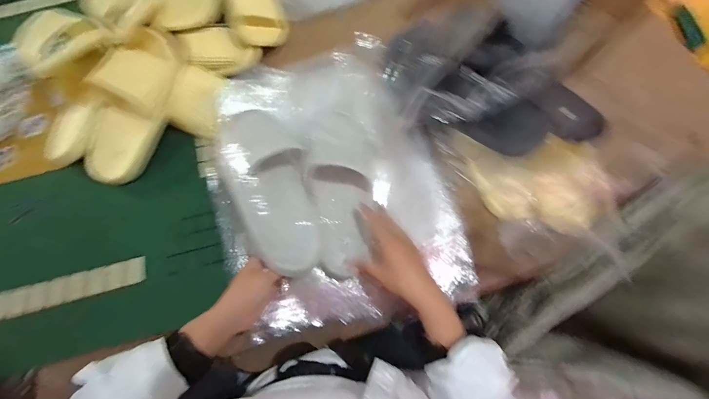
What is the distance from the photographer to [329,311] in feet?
1.58

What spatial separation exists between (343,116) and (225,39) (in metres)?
0.27

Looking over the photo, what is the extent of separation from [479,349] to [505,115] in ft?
1.18

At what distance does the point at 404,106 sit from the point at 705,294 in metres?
0.55

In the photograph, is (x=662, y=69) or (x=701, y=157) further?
(x=662, y=69)

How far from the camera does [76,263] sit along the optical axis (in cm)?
55.6

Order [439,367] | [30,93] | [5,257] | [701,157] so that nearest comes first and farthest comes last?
1. [439,367]
2. [701,157]
3. [5,257]
4. [30,93]

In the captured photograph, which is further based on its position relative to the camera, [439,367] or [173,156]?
[173,156]

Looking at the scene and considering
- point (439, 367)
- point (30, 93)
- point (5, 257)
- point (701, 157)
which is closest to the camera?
point (439, 367)

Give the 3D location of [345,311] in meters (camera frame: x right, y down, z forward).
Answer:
(-0.014, 0.173, 0.482)

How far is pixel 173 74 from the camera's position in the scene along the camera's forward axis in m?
0.51

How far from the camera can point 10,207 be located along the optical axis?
527mm

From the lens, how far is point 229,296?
397 mm

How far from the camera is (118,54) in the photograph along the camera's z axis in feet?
1.60

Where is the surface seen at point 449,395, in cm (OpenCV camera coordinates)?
(10.9, 22.5, 35.8)

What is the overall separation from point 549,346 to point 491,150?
1.118 ft

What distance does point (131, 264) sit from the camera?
1.614 feet

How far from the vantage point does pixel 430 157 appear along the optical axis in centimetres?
51.5

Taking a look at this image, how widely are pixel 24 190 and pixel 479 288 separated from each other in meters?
0.78

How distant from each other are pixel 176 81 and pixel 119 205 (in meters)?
0.25

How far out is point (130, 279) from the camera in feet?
1.61

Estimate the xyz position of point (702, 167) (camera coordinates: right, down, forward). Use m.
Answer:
(0.507, -0.047, 0.455)
